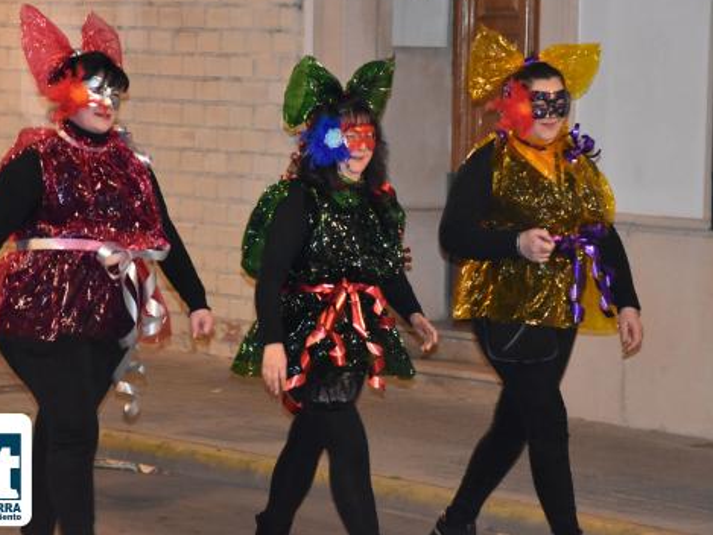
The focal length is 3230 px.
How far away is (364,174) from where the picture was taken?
1176cm

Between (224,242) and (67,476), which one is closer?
(67,476)

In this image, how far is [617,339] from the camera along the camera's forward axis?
1779 cm

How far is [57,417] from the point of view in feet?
36.8

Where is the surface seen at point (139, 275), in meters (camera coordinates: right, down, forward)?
(-0.80, 0.03, 11.89)

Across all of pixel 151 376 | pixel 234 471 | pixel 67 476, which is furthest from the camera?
pixel 151 376

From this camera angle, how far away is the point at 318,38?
20.5m

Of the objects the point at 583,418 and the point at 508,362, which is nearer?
the point at 508,362

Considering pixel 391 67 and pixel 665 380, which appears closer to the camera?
pixel 391 67

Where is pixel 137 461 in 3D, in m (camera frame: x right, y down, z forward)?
(-1.14, 1.01, 16.89)

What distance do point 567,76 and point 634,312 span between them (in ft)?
3.27

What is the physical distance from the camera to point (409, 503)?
49.2 ft

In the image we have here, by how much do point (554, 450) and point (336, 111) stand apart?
4.90 ft

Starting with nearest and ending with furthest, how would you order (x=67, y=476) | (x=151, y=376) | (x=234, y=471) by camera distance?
1. (x=67, y=476)
2. (x=234, y=471)
3. (x=151, y=376)

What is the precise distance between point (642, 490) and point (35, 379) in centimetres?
452

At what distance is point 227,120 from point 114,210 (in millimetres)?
9800

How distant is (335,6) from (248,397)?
2.72 meters

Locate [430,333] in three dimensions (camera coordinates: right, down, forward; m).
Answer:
(0.27, 0.24, 11.91)

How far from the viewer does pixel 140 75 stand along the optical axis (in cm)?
2233

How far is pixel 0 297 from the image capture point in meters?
11.6

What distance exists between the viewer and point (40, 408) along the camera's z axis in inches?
447

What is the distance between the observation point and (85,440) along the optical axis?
37.0ft

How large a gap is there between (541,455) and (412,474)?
12.0 ft
